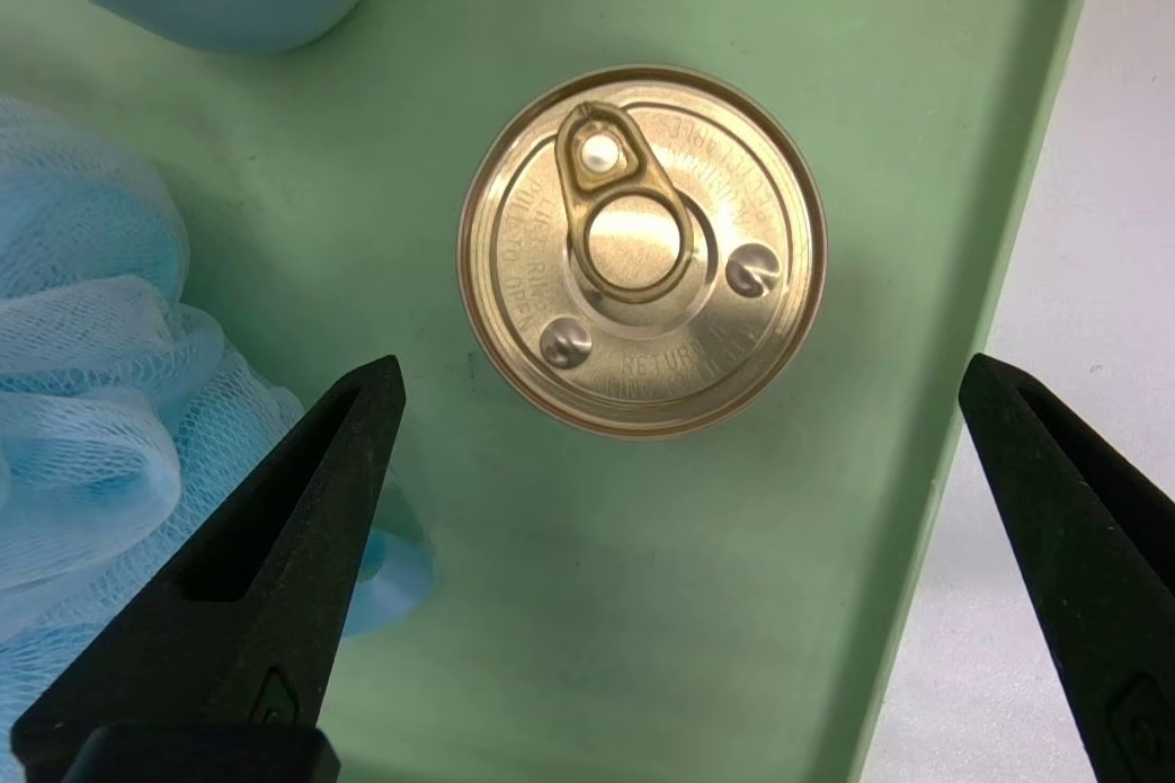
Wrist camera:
the small squat round tin can how wide
In inches, please. The small squat round tin can is approximately 2.6 in in width.
